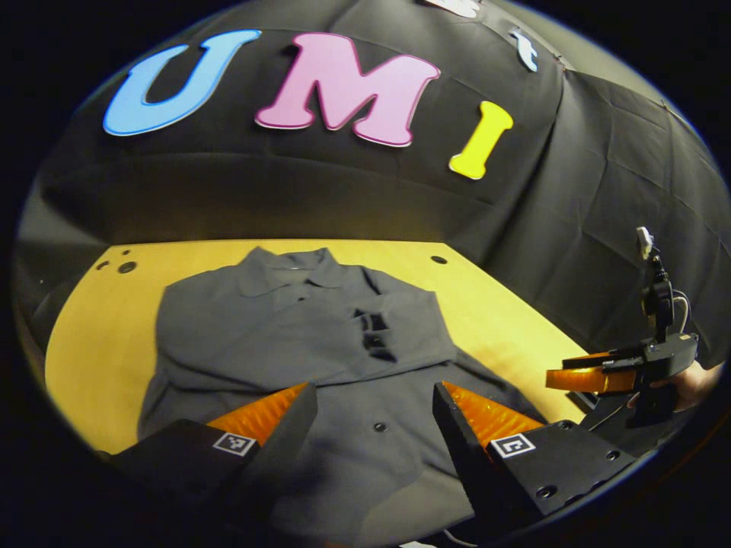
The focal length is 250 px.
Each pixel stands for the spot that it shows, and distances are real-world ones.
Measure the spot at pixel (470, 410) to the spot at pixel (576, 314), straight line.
99.8 centimeters

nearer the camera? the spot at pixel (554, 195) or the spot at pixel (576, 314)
the spot at pixel (554, 195)

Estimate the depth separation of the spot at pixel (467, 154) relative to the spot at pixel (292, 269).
7.7 centimeters

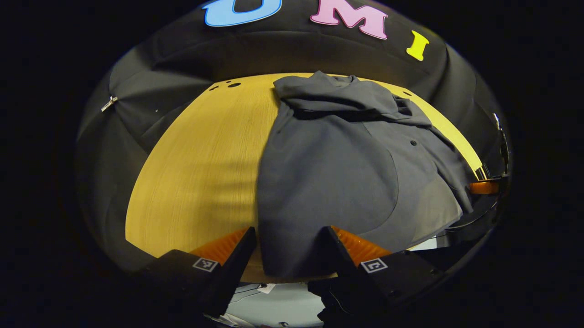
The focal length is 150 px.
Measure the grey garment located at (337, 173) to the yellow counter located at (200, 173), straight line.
19.6 centimeters

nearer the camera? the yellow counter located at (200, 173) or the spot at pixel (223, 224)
the spot at pixel (223, 224)

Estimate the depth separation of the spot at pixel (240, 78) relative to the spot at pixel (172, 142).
28.6 centimeters

